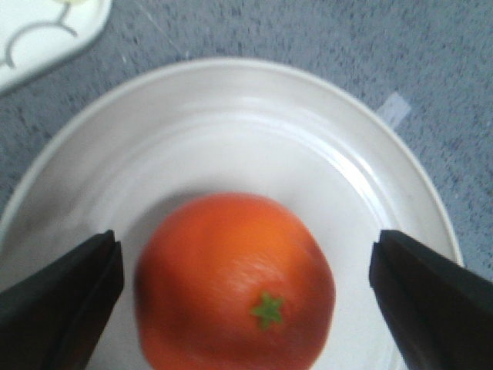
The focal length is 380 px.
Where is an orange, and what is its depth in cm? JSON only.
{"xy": [235, 294], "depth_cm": 11.1}
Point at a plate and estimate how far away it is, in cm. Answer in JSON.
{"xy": [190, 130], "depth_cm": 17.5}
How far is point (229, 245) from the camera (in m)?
0.116
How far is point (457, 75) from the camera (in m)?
0.259
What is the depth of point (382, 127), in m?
0.190
